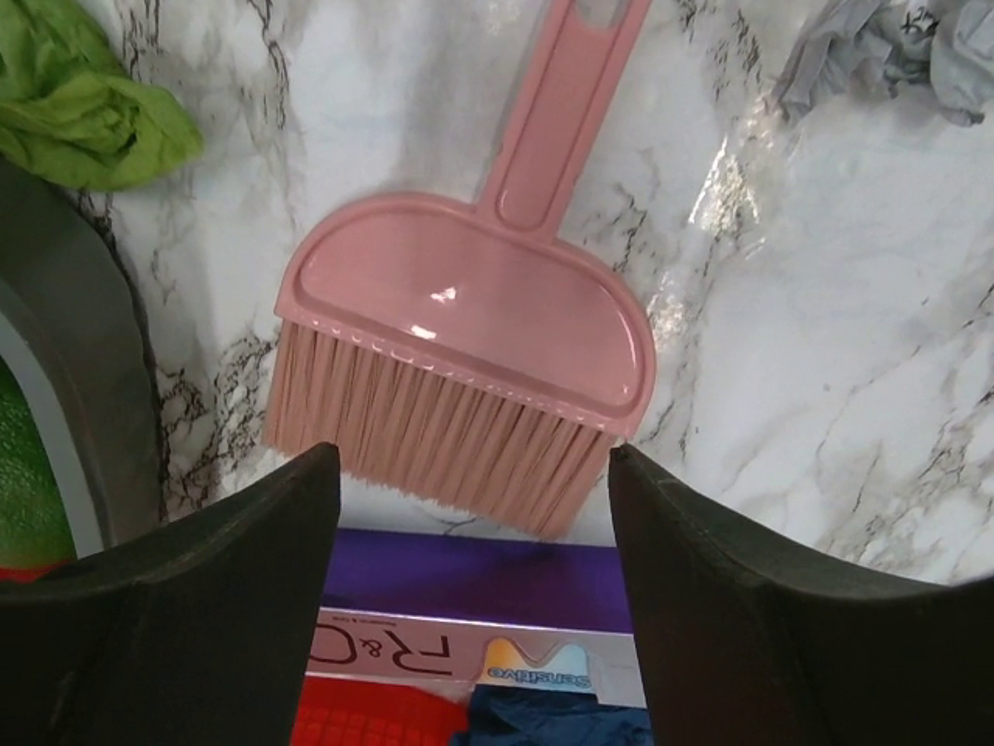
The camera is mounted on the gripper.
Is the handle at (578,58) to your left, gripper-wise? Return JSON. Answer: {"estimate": false}
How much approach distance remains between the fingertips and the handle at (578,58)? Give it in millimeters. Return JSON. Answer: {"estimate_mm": 75}
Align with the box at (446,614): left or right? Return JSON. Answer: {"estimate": "left"}
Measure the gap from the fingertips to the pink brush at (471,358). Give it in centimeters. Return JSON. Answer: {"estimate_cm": 5.7}
